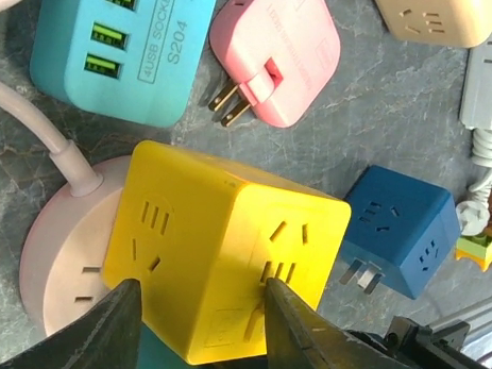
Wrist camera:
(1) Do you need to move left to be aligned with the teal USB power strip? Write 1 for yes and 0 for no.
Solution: 1
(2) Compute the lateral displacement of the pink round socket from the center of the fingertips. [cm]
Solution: Left 5.3 centimeters.
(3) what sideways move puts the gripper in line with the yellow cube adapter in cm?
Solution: Right 0.8 centimeters.
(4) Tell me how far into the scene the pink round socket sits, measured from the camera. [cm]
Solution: 16.9 centimeters.
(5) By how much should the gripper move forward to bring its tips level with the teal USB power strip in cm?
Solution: 6.2 centimeters.
